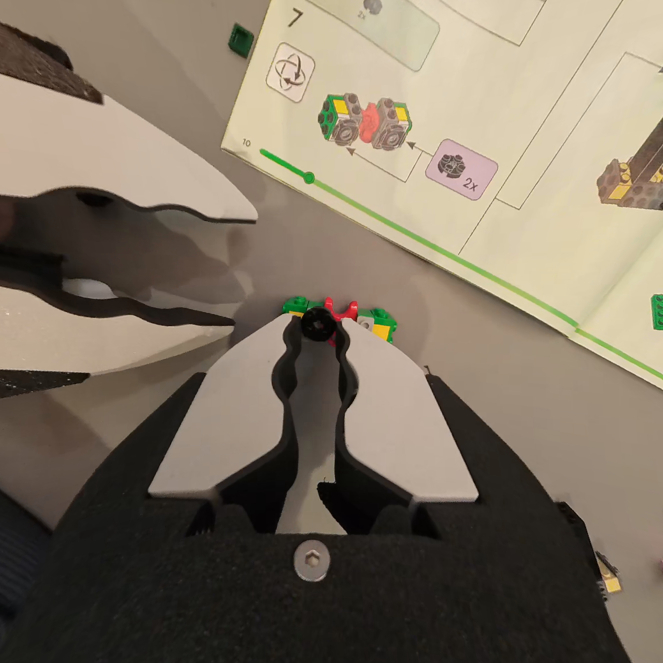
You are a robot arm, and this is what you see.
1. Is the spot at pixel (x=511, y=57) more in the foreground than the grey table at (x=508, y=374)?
yes
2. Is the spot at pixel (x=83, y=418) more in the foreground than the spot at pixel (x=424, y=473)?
no
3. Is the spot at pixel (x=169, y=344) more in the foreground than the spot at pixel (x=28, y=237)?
yes
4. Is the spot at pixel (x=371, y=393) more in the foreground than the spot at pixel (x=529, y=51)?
yes
